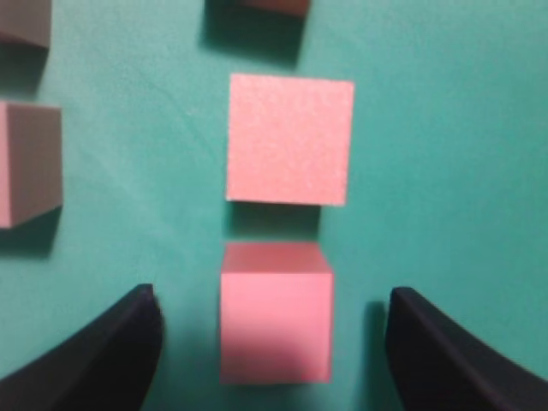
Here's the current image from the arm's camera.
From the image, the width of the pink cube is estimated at 29 millimetres.
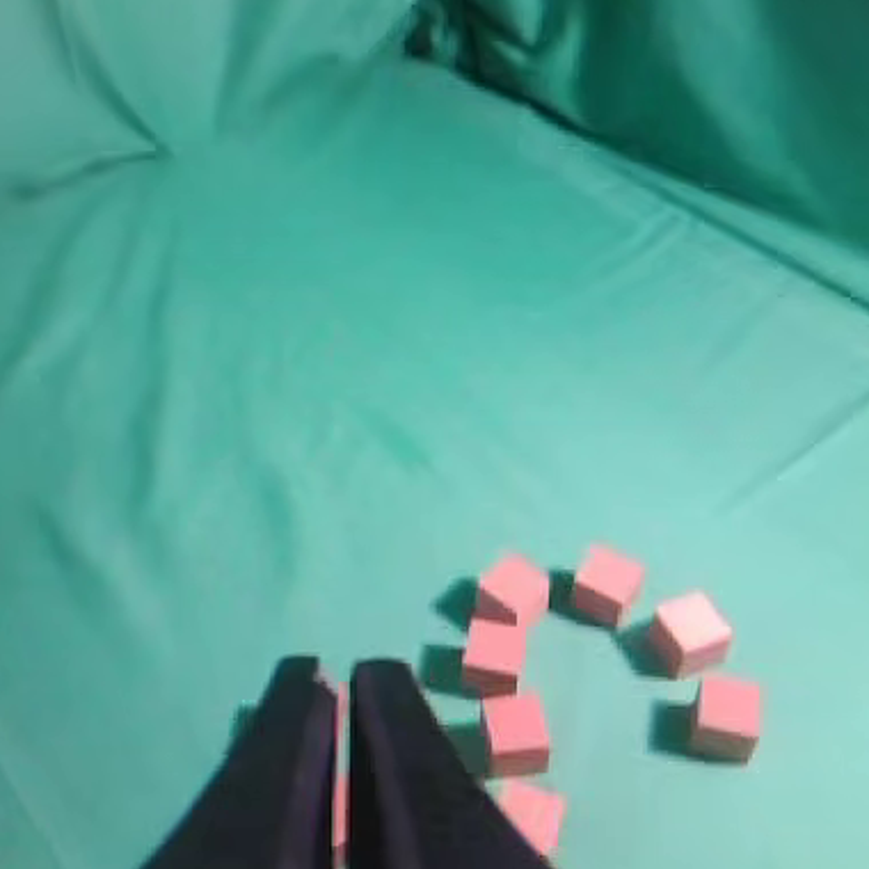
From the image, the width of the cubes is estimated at 31 millimetres.
